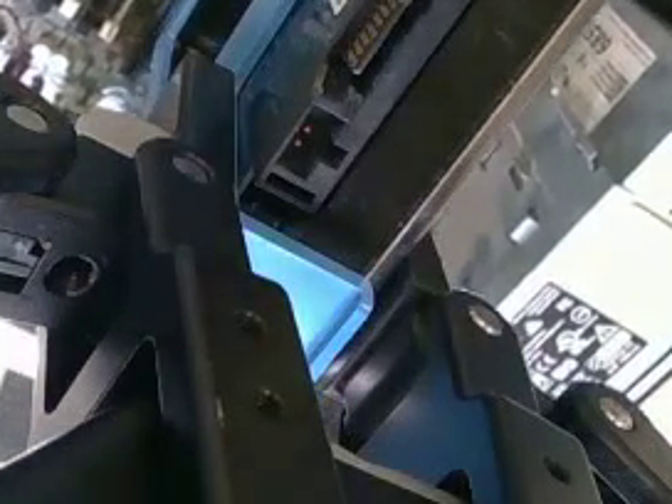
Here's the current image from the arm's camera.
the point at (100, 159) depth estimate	110 millimeters.
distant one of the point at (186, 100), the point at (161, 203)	The point at (186, 100).
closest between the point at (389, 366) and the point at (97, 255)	The point at (97, 255).
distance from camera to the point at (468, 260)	396 millimeters.
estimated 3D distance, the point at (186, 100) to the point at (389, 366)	46 millimeters.
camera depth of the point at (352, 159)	134 millimeters.
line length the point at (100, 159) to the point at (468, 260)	297 millimeters.
